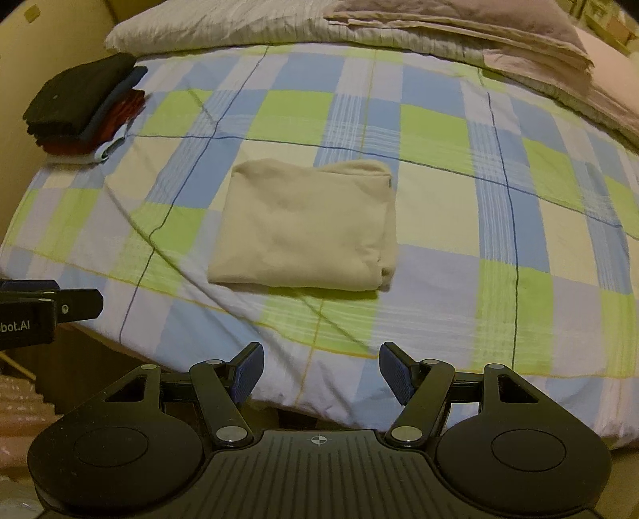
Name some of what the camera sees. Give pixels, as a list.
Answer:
- long striped pillow (224,24)

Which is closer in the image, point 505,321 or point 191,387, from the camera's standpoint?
point 191,387

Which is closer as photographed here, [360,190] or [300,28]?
[360,190]

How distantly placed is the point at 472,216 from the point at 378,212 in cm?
17.9

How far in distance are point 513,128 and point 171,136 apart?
76.2cm

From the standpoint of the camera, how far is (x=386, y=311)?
1.268 ft

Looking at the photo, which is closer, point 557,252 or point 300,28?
point 557,252

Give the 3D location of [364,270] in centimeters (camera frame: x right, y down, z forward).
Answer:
(5.9, -1.0, 36.4)

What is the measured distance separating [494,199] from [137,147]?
0.74 m

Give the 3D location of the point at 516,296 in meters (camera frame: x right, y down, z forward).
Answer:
(0.308, 0.026, 0.386)

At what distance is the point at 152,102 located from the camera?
597mm

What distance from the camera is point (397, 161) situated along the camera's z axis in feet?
1.59

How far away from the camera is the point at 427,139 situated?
0.50m

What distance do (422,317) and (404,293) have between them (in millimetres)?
41

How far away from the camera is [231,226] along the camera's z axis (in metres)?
0.40

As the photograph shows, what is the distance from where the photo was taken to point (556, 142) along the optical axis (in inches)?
19.48

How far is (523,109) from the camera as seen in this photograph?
529 millimetres

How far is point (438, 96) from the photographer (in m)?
0.54
